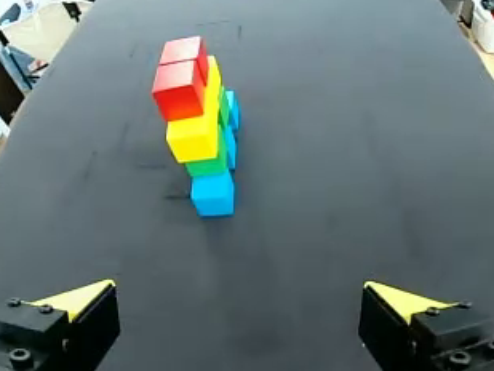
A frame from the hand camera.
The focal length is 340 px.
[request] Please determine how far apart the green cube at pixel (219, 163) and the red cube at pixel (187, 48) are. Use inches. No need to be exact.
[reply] 4 inches
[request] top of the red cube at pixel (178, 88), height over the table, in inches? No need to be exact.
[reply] 5 inches
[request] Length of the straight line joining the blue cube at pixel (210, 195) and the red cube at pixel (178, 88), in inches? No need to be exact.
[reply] 4 inches
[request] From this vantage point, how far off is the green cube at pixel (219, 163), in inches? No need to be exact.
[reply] 10 inches
